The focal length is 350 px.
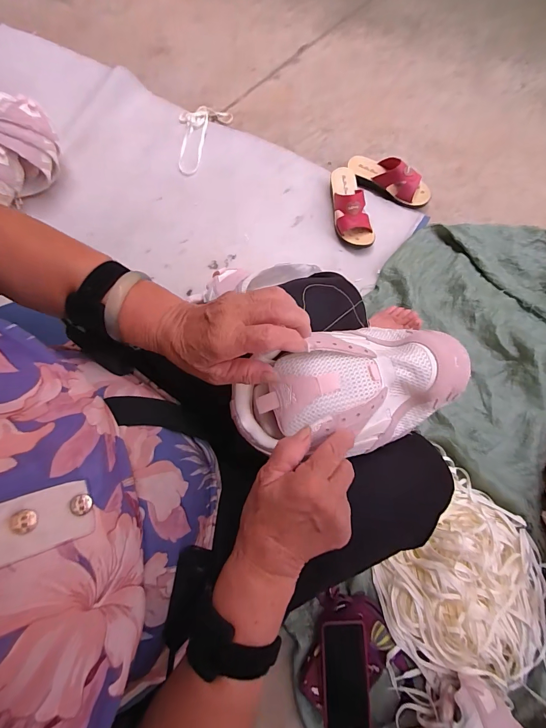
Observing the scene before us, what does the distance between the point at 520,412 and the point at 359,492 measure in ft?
1.963

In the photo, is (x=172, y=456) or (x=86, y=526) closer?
(x=86, y=526)

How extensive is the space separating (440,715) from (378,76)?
5.025ft

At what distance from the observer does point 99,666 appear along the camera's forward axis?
19.4 centimetres

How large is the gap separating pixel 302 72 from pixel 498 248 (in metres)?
0.794

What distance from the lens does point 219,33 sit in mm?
1104

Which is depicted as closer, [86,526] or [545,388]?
[86,526]

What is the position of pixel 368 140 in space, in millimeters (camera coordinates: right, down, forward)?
(270, -632, 981)

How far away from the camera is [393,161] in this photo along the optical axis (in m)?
0.885

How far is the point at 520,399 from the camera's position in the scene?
2.535 ft

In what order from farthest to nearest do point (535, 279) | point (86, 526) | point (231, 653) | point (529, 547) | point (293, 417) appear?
point (535, 279), point (529, 547), point (293, 417), point (231, 653), point (86, 526)

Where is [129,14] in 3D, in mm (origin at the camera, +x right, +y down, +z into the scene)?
(-471, -1143, 1136)

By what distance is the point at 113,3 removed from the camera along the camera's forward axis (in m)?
1.174

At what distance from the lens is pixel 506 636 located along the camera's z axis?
628mm

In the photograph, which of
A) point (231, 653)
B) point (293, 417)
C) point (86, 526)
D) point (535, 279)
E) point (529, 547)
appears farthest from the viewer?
point (535, 279)

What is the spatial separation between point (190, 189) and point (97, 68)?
0.565 meters

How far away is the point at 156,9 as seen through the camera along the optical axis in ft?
3.663

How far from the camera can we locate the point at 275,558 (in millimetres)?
254

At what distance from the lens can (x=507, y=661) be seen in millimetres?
630

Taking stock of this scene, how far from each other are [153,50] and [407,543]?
147.9 centimetres

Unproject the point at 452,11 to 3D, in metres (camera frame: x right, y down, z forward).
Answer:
(0.555, -1.092, 1.077)

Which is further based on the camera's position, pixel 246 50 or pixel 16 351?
pixel 246 50

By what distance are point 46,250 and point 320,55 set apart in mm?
1234
